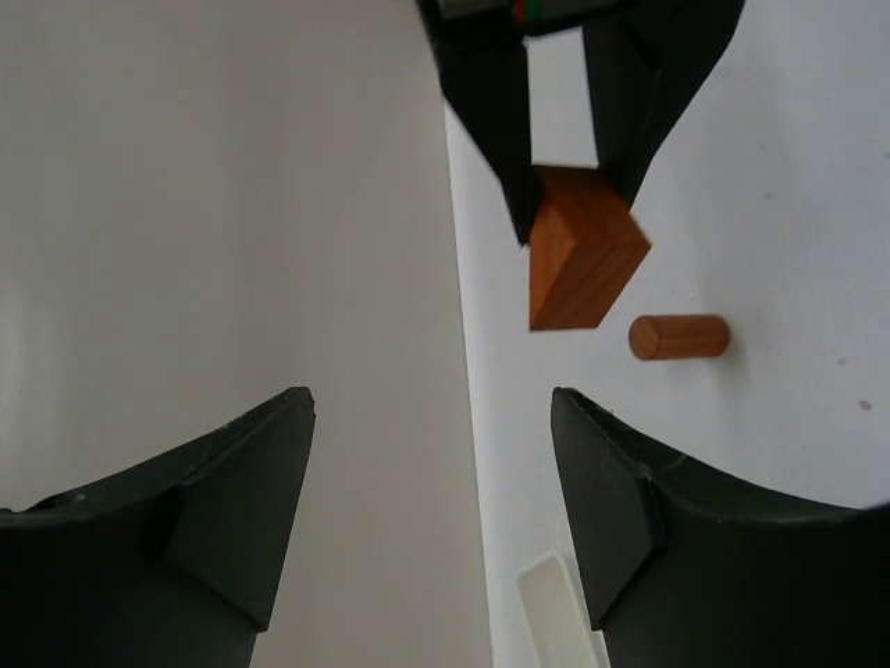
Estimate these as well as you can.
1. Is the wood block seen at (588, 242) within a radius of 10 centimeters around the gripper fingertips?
Yes.
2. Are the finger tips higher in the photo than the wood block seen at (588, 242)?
No.
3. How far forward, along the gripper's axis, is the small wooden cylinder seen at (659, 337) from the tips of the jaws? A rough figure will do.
13 centimeters.
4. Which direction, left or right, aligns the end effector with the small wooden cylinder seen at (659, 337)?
Right.
